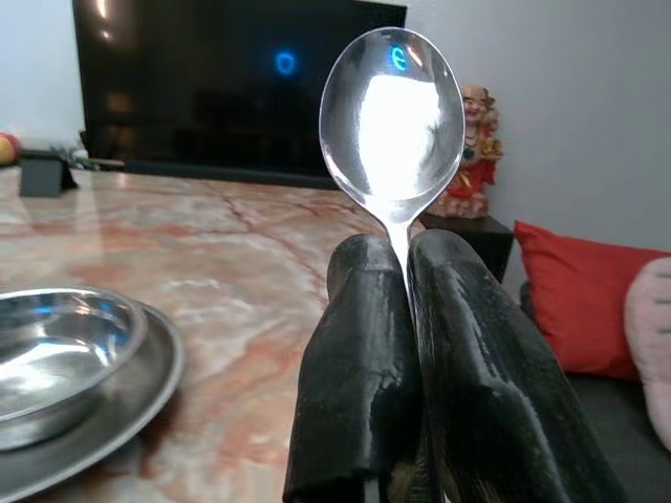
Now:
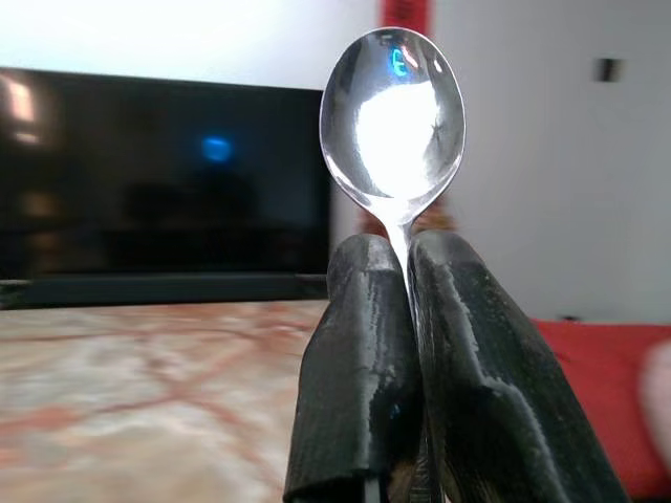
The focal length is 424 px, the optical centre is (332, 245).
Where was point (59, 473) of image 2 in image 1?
[186, 254]
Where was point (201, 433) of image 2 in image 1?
[272, 249]
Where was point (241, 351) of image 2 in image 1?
[300, 215]
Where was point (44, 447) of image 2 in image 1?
[175, 243]
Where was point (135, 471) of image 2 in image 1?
[232, 259]
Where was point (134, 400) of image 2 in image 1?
[226, 230]
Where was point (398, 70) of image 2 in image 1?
moved
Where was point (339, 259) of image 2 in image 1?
on the gripper
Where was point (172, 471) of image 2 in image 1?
[254, 262]
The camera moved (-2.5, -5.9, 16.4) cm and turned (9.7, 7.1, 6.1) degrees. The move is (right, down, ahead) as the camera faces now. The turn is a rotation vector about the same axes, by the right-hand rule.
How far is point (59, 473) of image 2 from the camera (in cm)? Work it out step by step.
In image 1: (186, 254)
Lens distortion: small
Without the rotation = (186, 254) rotated by (-9.7, -7.1, -6.1) degrees = (126, 349)
Shift in y = 349 - 473 = -124 px
Pixels from centre = 349 - 245 = 104 px
Depth = (focal length · move down - pixels from centre · move ahead) / shift = (424 · (-5.9) - 104 · 16.4) / (-124) = (-2501.6 - 1705.6) / (-124) = -4207.2 / (-124) = 33.9 cm
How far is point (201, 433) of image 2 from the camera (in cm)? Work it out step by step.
In image 1: (272, 249)
Lens distortion: small
Without the rotation = (272, 249) rotated by (-9.7, -7.1, -6.1) degrees = (220, 332)
Shift in y = 332 - 433 = -101 px
Pixels from centre = 332 - 245 = 87 px
Depth = (focal length · move down - pixels from centre · move ahead) / shift = (424 · (-5.9) - 87 · 16.4) / (-101) = (-2501.6 - 1426.8) / (-101) = -3928.4 / (-101) = 38.9 cm
